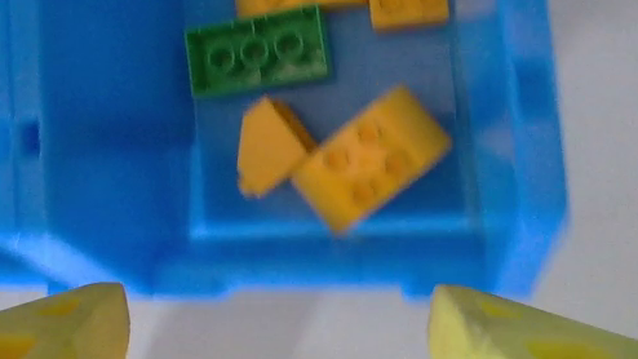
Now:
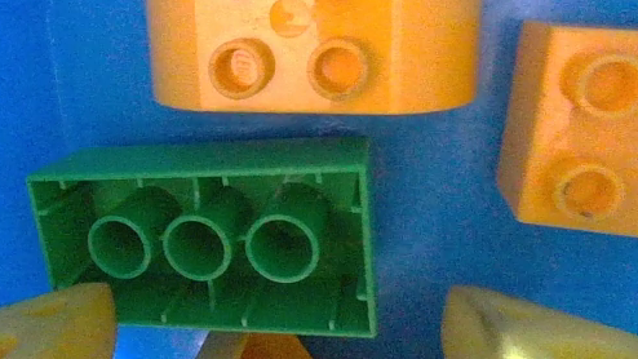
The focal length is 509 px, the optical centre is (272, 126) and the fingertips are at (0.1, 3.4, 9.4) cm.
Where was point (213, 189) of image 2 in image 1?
[260, 25]
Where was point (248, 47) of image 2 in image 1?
out of view
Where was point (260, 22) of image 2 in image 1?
out of view
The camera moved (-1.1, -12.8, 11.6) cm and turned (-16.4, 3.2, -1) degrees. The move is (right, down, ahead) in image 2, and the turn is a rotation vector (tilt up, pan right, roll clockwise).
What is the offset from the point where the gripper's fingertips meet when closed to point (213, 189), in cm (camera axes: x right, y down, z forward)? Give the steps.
Match in image 1: (260, 25)
Lens distortion: small
Without the rotation = (260, 25) rotated by (16.4, -3.2, 1) degrees = (232, -141)
Disparity in y = -141 - 189 = -330 px
Pixels from centre = -141 - 126 = -267 px
Depth = (focal length * move down - pixels from centre * move ahead) / disparity = (509 * (-12.8) - (-267) * 11.6) / (-330) = (-6515.2 - (-3097.2)) / (-330) = -3418 / (-330) = 10.4 cm
Right of the camera = (x - centre x) * depth / focal length = (213 - 272) * 10.4 / 509 = -1.2 cm
Down from the camera = (y - centre y) * depth / focal length = (189 - 126) * 10.4 / 509 = 1.3 cm
Offset = (right, down, depth) - fingertips = (-1.2, 1.3, 10.4) - (0.1, 3.4, 9.4) = (-1.3, -2.1, 1.0) cm
Between the fingers? no
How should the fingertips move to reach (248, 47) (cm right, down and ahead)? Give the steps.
Match in image 1: out of view, so can't triangulate
Estimated depth ~ 8.2 cm
Right of the camera = (x - centre x) * depth / focal length = (248 - 272) * 8.2 / 509 = -0.4 cm
Down from the camera = (y - centre y) * depth / focal length = (47 - 126) * 8.2 / 509 = -1.3 cm
Offset = (right, down, depth) - fingertips = (-0.4, -1.3, 8.2) - (0.1, 3.4, 9.4) = (-0.5, -4.7, -1.2) cm
Between the fingers? no
